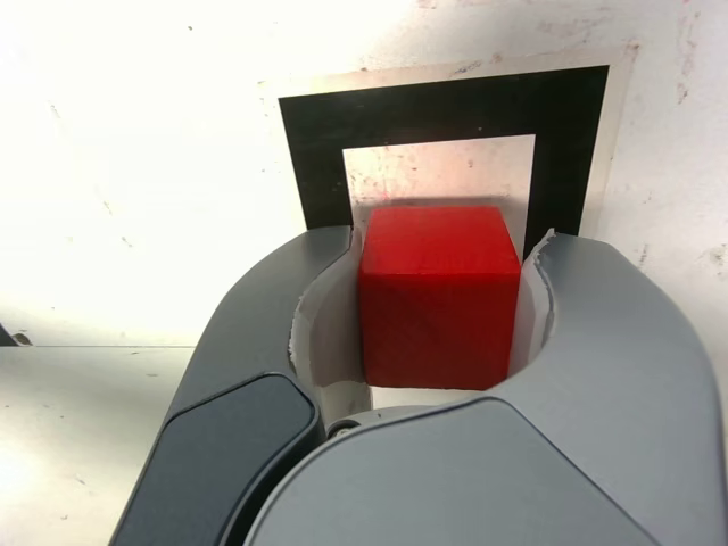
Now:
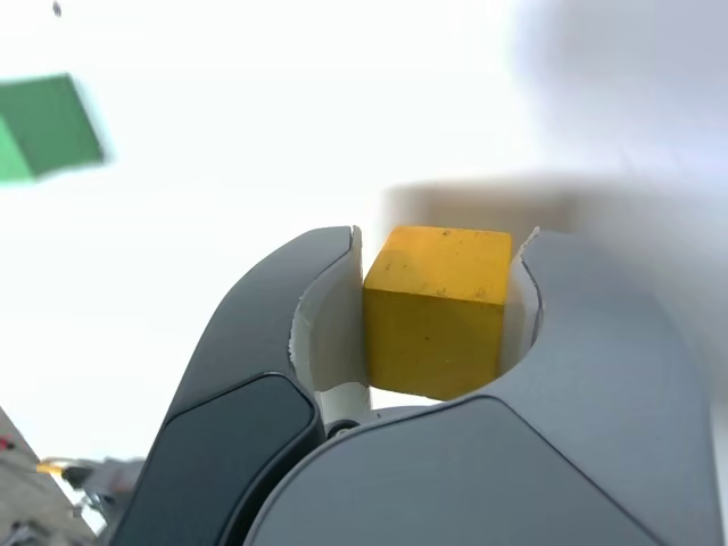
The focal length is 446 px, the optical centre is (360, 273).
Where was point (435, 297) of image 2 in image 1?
moved
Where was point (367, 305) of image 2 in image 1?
moved
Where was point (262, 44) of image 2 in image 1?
out of view
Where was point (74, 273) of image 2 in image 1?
out of view
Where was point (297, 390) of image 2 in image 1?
on the gripper
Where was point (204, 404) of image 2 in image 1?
on the gripper
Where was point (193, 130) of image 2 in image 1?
out of view
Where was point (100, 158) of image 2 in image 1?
out of view
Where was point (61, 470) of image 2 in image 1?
out of view
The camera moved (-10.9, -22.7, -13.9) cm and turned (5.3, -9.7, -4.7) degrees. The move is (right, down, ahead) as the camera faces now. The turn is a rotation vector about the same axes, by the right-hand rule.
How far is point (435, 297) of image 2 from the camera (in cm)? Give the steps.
In image 1: it moved, so can't triangulate
Estimated depth ≈ 10.9 cm
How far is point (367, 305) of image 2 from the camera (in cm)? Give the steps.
In image 1: it moved, so can't triangulate
Estimated depth ≈ 11.5 cm
